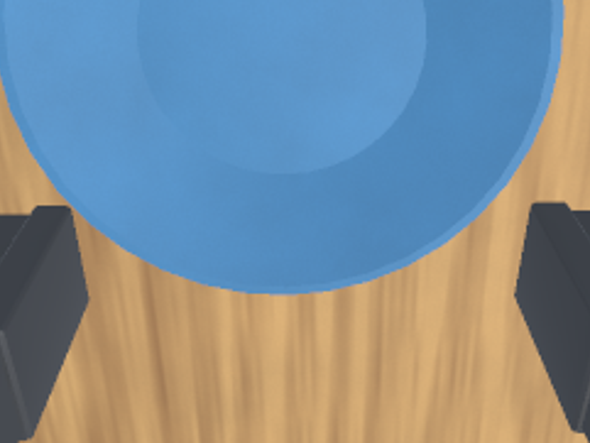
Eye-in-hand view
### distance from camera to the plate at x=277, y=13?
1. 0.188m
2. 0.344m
1.

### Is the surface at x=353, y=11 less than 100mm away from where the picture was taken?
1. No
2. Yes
1.

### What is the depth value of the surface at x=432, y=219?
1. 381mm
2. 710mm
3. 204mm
3.

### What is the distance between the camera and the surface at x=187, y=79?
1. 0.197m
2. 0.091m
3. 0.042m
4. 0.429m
1.

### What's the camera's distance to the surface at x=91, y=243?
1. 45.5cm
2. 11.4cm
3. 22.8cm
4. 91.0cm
3.

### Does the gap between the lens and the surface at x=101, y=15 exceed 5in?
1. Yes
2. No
1.

